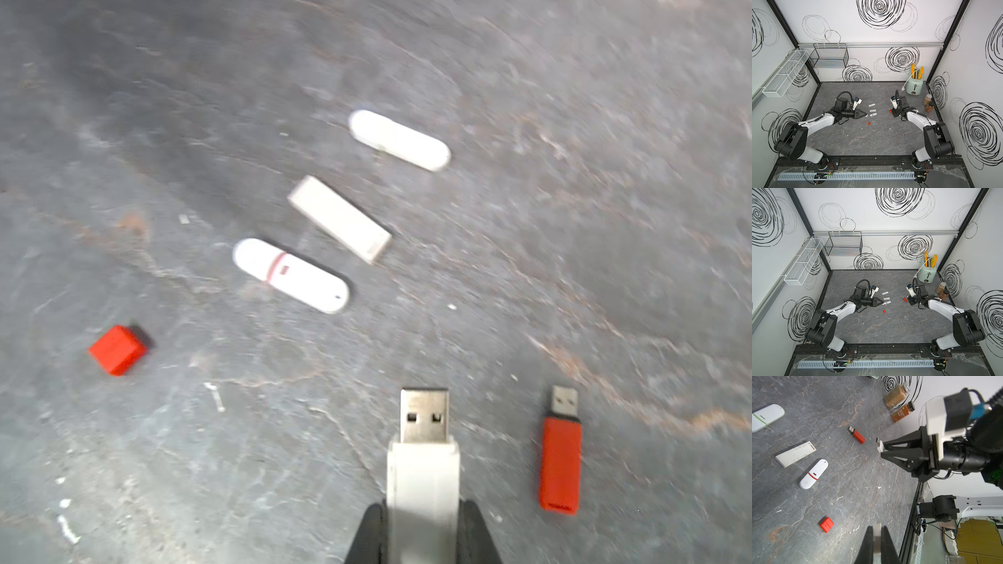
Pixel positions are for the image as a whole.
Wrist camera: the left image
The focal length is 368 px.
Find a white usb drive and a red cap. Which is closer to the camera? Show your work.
White usb drive: pixel (422, 467), depth ≈ 8.9 cm
Red cap: pixel (117, 350), depth ≈ 17.1 cm
Compare the depths: 8.9 < 17.1
Answer: white usb drive
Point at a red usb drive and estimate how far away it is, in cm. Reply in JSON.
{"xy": [560, 467], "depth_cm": 17.3}
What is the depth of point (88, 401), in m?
0.170
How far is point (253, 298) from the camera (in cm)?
19.0
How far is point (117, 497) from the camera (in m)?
0.161
